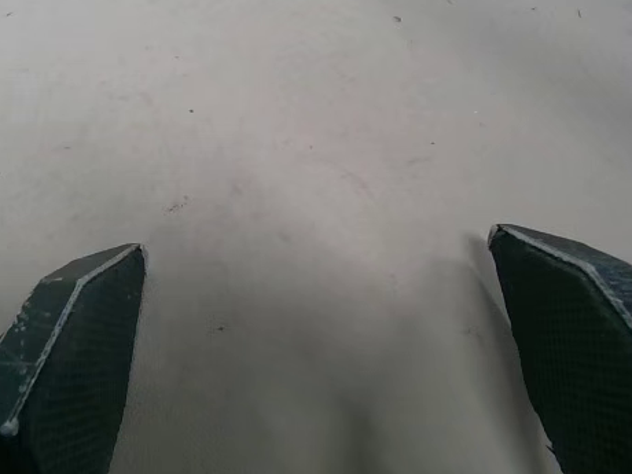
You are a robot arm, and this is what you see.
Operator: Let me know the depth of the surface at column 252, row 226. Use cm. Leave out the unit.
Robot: 11.1
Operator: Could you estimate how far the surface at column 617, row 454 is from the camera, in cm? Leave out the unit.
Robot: 6.7
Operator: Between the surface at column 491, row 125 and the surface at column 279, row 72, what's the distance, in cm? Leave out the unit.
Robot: 5.2
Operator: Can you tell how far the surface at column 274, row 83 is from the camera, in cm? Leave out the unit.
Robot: 13.1
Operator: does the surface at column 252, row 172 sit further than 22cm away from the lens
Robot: No.
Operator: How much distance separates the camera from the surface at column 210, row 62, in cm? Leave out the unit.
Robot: 13.4
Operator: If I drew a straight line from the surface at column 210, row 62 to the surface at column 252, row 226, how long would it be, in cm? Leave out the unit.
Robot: 4.9
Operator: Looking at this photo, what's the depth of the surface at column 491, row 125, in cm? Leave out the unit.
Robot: 12.8
